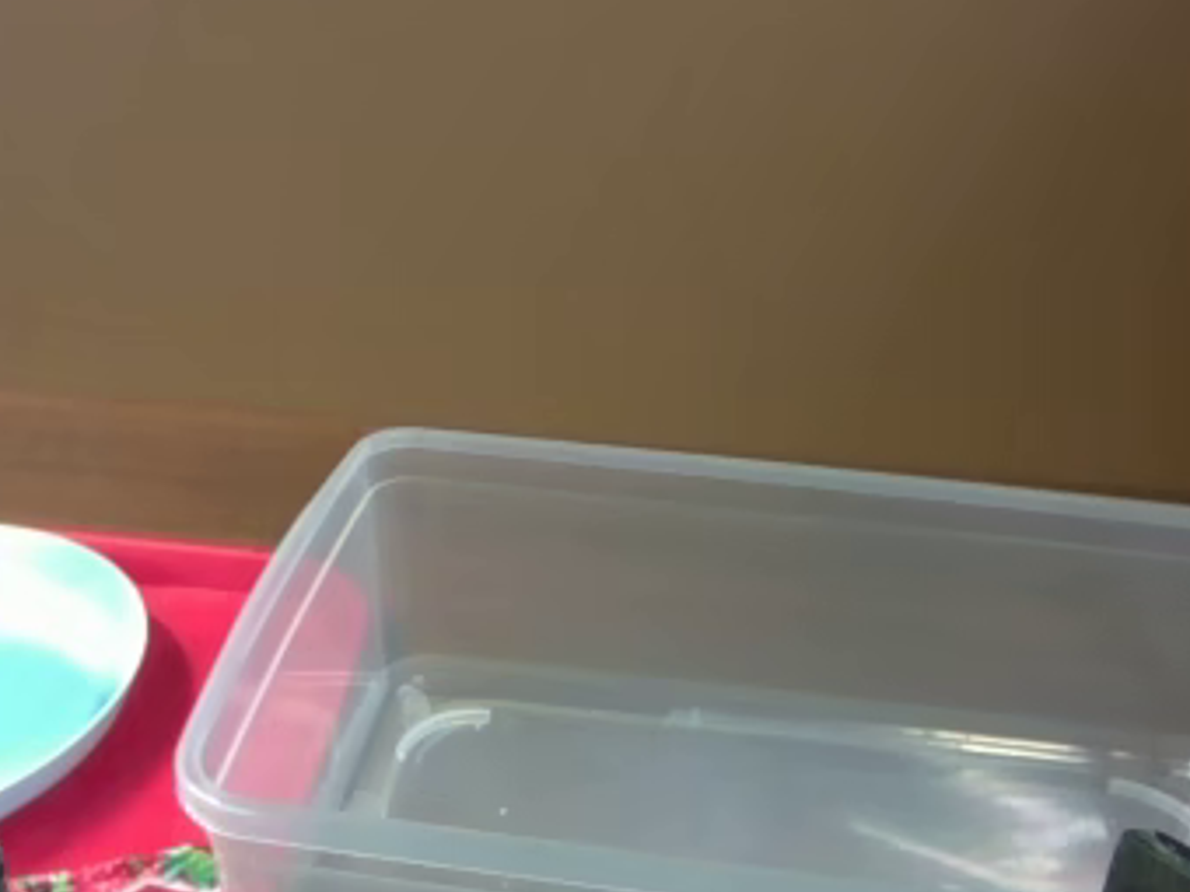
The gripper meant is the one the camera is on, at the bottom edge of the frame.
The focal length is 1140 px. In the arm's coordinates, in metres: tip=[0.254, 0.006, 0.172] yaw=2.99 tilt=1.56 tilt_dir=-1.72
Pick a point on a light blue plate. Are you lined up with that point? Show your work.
Light blue plate: at (61, 624)
Going straight down, the gripper lands: below the picture
Offset right in the picture ≈ -0.171 m
Offset up in the picture ≈ 0.278 m
Picture right, in the arm's axes = (cos(yaw), sin(yaw)) = (cos(2.99), sin(2.99)) = (-0.989, 0.151)
Picture up, in the arm's axes = (-sin(yaw), cos(yaw)) = (-0.151, -0.989)
Move = offset right × picture right + offset up × picture up = -0.171 × (-0.989, 0.151) + 0.278 × (-0.151, -0.989) = (0.127, -0.301) m
New position = tip + move = (0.254, 0.006) + (0.127, -0.301) = (0.381, -0.295) m
Length of the move = √(0.127² + (-0.301)²) = 0.327 m
Lined up (within 0.02 m)? 0.327 ≥ 0.02, so no
